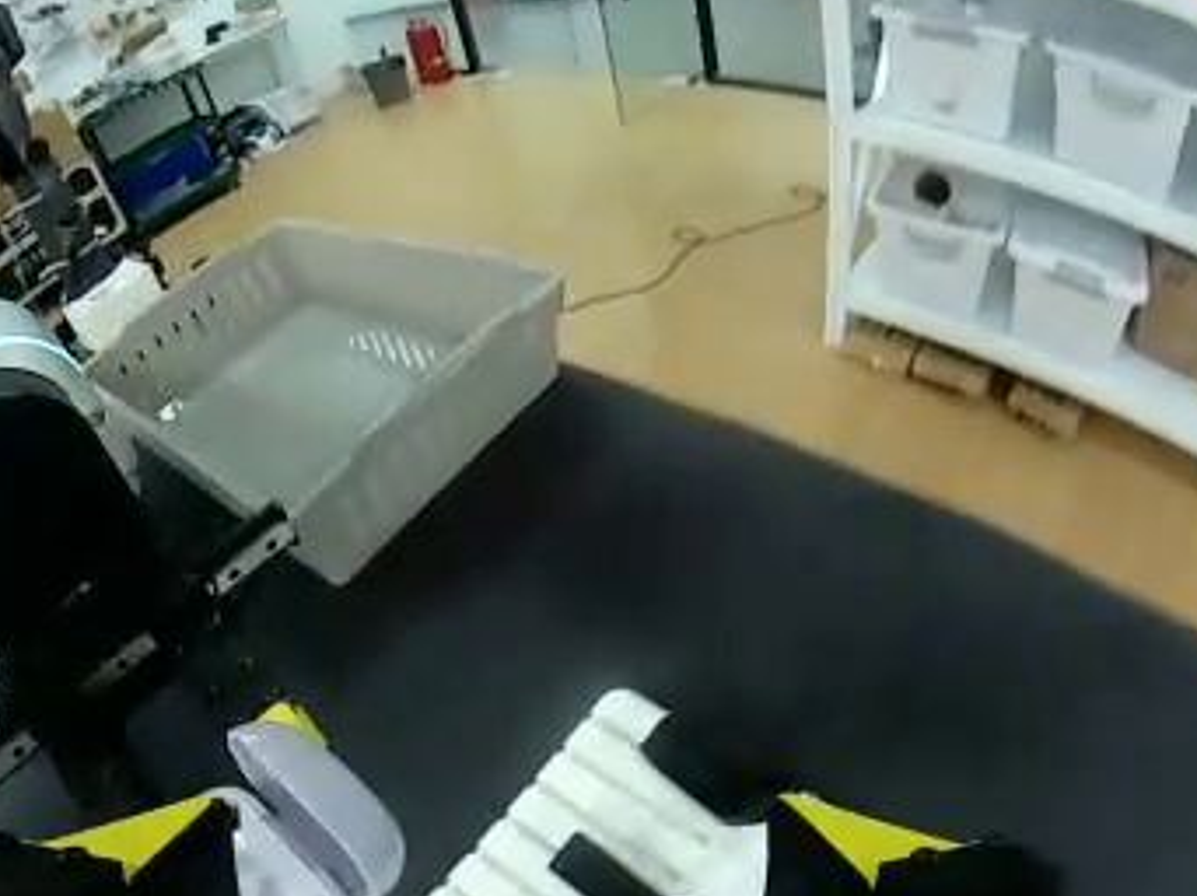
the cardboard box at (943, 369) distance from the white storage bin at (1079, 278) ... 0.422 m
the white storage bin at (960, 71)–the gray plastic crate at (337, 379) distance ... 1.247 m
